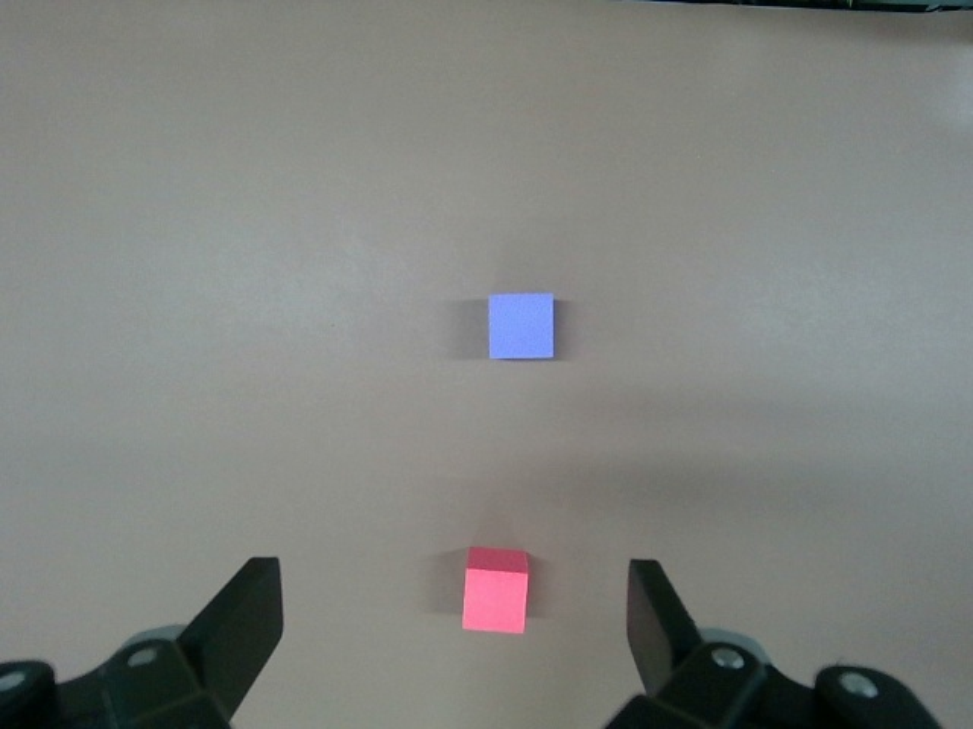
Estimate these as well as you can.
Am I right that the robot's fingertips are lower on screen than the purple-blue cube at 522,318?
Yep.

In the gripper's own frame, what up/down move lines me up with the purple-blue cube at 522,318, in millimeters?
Move 77 millimeters up.

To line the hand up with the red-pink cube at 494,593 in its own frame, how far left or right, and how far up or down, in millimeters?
Move 13 millimeters right and 188 millimeters down.

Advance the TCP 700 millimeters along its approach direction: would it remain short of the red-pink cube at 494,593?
nope

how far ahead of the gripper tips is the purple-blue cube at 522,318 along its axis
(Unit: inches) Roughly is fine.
Estimated 16 inches.

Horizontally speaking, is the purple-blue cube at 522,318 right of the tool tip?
yep

